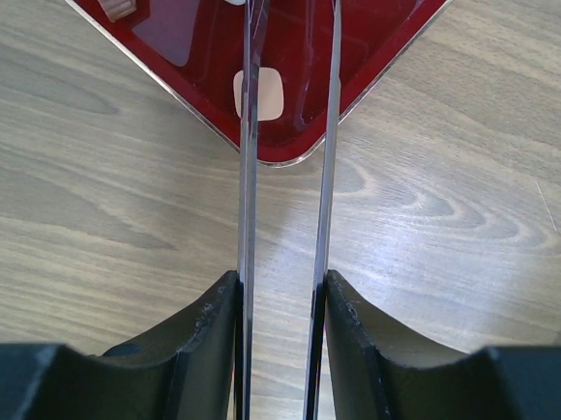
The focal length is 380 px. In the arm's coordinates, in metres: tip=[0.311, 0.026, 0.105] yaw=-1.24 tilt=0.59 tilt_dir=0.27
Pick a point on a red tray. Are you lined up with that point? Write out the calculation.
Red tray: at (187, 42)
Spot straight below the gripper: (276, 217)
Gap right in the image ≈ -0.048 m
Gap up in the image ≈ 0.102 m
Image right, in the arm's axes = (cos(yaw), sin(yaw)) = (cos(-1.24), sin(-1.24)) = (0.325, -0.946)
Image up, in the arm's axes = (-sin(yaw), cos(yaw)) = (0.946, 0.325)
Move = gap right · image right + gap up · image up = -0.048 · (0.325, -0.946) + 0.102 · (0.946, 0.325) = (0.081, 0.079) m
Goal = tip + move = (0.311, 0.026) + (0.081, 0.079) = (0.392, 0.105) m
Length of the move = √(0.081² + 0.079²) = 0.113 m
Lined up (within 0.02 m)? 0.113 ≥ 0.02, so no
